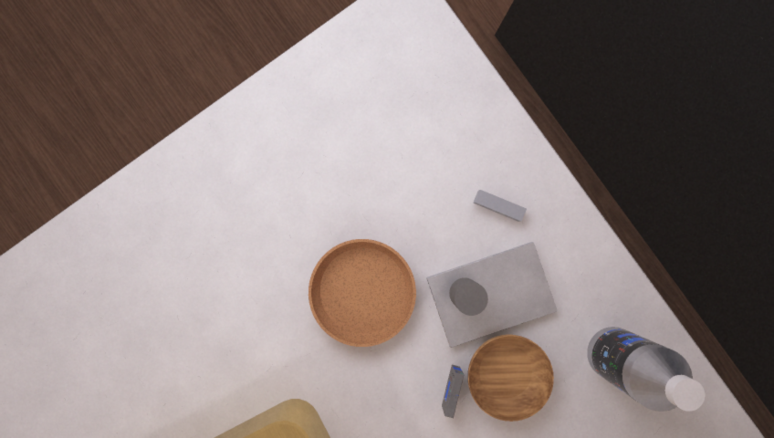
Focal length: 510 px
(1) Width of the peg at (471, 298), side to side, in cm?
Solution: 3.8 cm
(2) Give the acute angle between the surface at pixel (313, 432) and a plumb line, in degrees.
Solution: 0 deg
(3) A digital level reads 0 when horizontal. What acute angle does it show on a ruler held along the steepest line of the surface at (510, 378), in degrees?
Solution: 0 deg
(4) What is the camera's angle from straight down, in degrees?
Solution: 1 deg
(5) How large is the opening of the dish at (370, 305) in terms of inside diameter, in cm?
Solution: 12.2 cm
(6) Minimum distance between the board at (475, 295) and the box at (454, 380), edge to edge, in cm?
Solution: 2.3 cm
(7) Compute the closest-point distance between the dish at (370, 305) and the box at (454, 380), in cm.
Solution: 7.9 cm
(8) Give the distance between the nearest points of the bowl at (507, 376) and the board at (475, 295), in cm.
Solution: 0.7 cm
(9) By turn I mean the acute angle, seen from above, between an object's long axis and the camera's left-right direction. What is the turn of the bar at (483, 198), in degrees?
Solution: 22 deg
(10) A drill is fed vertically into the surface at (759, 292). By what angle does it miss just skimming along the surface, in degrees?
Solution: 0 deg
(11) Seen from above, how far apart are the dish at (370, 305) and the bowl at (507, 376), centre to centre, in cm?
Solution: 20.2 cm
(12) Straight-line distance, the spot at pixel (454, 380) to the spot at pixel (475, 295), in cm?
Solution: 10.8 cm
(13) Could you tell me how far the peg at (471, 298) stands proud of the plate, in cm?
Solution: 4.9 cm
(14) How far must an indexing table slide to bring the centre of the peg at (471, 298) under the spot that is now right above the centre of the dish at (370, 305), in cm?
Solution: 12.4 cm
